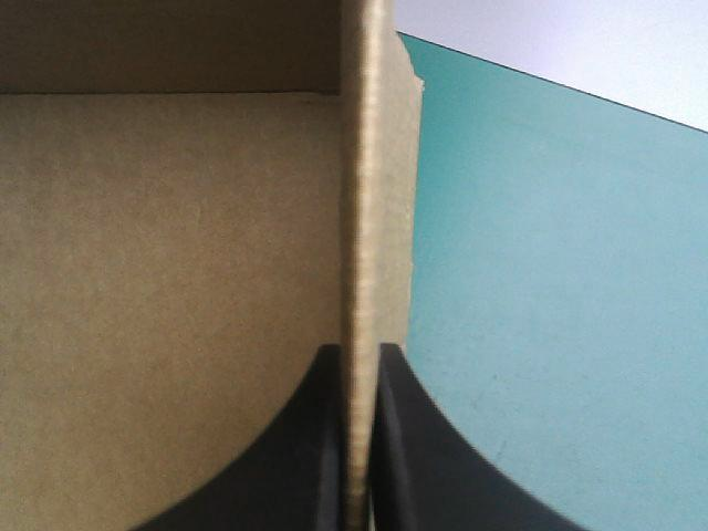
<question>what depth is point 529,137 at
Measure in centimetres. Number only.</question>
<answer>43.2</answer>
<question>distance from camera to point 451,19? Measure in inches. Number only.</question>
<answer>19.6</answer>
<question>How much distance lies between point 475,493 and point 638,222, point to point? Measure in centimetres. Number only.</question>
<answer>38.0</answer>
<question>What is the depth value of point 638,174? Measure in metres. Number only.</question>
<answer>0.412</answer>
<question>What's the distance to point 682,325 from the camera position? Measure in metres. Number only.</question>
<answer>0.357</answer>
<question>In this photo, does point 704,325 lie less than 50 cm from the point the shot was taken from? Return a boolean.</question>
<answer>True</answer>
